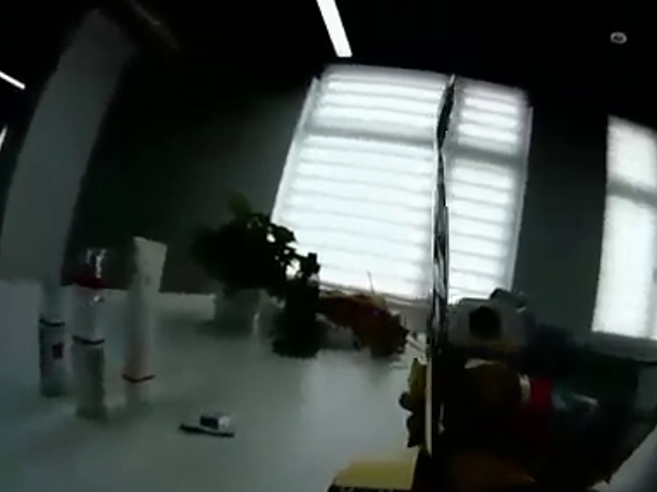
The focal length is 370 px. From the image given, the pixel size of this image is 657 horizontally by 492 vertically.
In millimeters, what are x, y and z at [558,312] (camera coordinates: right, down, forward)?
(1487, 422, 2013)

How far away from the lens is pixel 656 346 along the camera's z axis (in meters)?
1.738

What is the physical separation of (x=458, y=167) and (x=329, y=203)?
930 millimetres

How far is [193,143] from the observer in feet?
9.629

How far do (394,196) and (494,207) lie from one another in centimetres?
68.3

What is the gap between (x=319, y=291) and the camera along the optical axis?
955mm

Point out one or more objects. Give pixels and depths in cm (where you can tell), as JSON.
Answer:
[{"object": "leafy potted plant", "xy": [250, 270], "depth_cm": 102.7}, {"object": "shorter bottle", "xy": [55, 341]}, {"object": "white bottle", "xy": [90, 348]}, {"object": "smooth white table", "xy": [112, 484]}, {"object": "tall pale tube", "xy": [141, 313], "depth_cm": 37.1}, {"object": "thin flat sheet", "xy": [442, 193]}]

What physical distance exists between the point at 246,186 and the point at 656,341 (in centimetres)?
326.7

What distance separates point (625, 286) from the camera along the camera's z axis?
6.206 ft

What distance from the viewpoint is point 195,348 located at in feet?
2.326

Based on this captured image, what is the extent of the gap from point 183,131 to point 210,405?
10.105ft

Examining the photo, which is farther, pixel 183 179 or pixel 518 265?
pixel 183 179

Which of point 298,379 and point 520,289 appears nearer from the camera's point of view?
point 298,379

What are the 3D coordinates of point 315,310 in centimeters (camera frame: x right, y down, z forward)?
(-3.6, 16.7, 94.9)

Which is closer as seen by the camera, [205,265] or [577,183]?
[205,265]

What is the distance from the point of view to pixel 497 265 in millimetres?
2183

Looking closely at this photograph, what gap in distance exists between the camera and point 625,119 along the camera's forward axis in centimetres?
205.3

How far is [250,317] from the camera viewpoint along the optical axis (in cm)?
102.1
